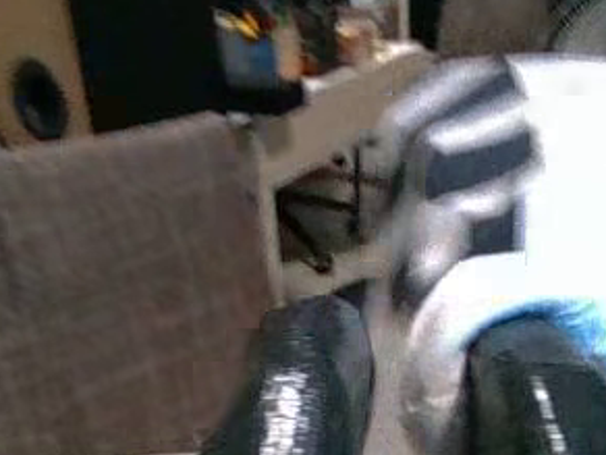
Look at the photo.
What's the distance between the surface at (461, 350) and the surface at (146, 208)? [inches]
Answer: around 21.4 in
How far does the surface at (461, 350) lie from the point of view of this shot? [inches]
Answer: around 3.6 in
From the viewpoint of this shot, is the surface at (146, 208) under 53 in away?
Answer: yes
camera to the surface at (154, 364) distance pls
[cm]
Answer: around 60.7 cm
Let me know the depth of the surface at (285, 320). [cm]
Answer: around 8.9 cm
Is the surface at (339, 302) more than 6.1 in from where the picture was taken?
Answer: no
